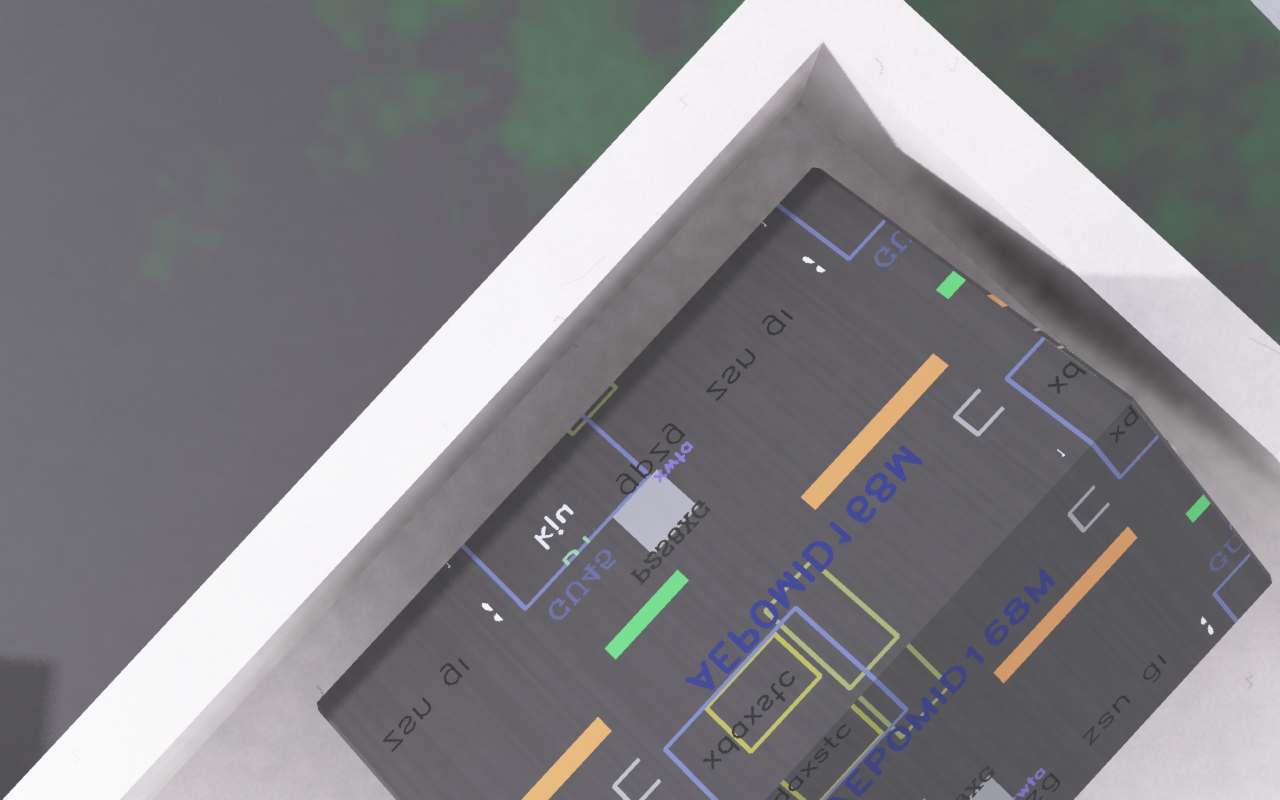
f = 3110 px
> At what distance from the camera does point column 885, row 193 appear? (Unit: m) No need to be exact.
around 0.57 m
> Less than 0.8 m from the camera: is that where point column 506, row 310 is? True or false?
true
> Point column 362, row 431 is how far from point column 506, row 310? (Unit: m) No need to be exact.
around 0.03 m
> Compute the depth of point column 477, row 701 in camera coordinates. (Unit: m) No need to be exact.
around 0.50 m
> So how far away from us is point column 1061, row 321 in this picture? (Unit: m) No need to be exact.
around 0.55 m
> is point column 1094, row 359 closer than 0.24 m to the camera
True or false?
false
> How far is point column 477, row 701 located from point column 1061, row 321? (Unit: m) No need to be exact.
around 0.13 m
